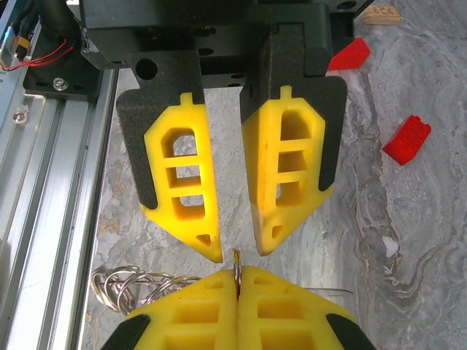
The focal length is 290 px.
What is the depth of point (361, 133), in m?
0.36
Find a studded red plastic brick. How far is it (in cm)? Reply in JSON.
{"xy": [403, 147], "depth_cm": 33.6}
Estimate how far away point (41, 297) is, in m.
0.22
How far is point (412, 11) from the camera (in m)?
0.51
